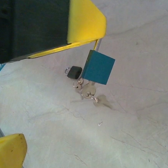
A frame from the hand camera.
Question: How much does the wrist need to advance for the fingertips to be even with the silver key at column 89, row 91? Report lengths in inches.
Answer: 8.6

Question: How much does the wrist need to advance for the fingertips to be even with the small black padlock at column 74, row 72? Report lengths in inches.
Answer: 10.5

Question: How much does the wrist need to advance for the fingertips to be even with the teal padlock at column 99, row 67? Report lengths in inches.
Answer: 2.0

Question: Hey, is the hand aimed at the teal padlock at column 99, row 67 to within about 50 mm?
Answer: yes

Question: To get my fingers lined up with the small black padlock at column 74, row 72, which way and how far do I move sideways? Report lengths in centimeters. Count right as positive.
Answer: -6.0

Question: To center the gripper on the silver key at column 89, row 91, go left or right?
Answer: left

